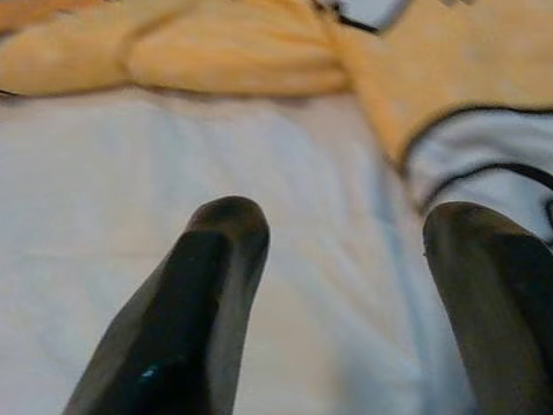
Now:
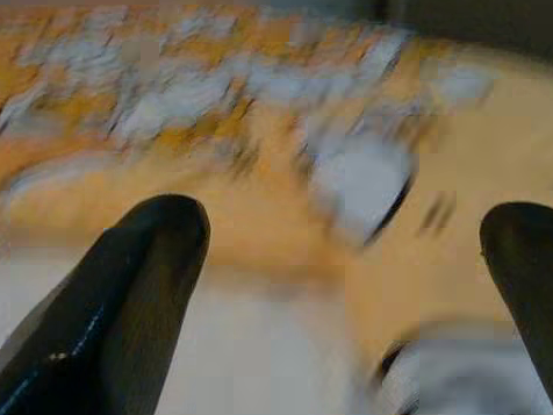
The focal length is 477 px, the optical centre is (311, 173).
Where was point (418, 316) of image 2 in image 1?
[452, 98]
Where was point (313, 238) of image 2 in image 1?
[324, 43]
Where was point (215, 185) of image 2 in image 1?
[209, 10]
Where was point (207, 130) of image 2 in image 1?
out of view
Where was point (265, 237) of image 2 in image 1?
[271, 51]
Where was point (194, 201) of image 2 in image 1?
on the gripper
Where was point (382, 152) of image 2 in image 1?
out of view
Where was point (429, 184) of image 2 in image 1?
out of view
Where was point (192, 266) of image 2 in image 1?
on the gripper
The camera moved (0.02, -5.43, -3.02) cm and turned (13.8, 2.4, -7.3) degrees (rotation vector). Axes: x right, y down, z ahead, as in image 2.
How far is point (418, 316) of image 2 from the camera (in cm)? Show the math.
Same point in image 1: (452, 98)
Lens distortion: small
With the camera's turn undone = (452, 98) rotated by (-13.8, -2.4, 7.3) degrees = (431, 230)
Parallax in y = 230 - 316 = -86 px
Pixels from centre = 230 - 173 = 57 px
Depth = (focal length · move down - pixels from centre · move ahead) / parallax = (477 · (-5.43) - 57 · (-3.02)) / (-86) = (-2590.11 - (-172.14)) / (-86) = -2417.97 / (-86) = 28.1 cm
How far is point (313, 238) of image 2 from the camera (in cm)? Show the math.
Same point in image 1: (324, 43)
Lens distortion: small
With the camera's turn undone = (324, 43) rotated by (-13.8, -2.4, 7.3) degrees = (313, 162)
Parallax in y = 162 - 238 = -76 px
Pixels from centre = 162 - 173 = -11 px
Depth = (focal length · move down - pixels from centre · move ahead) / parallax = (477 · (-5.43) - (-11) · (-3.02)) / (-76) = (-2590.11 - 33.22) / (-76) = -2623.33 / (-76) = 34.5 cm
